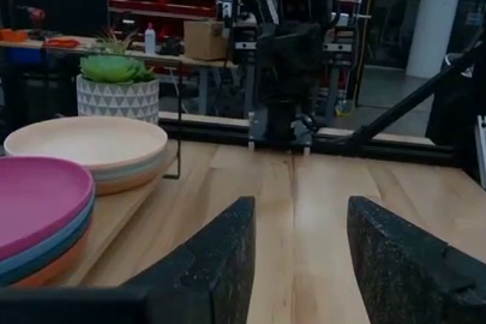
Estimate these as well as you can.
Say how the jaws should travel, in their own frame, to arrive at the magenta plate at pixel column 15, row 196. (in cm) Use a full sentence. Move 23.7 centimeters to the left, 9.7 centimeters down and 20.6 centimeters forward.
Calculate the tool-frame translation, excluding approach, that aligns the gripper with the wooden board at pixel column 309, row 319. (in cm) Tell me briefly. It needs 2.2 centimeters to the right and 20.9 centimeters down.
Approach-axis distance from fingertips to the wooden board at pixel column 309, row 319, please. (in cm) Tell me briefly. Approximately 18.2 centimeters.
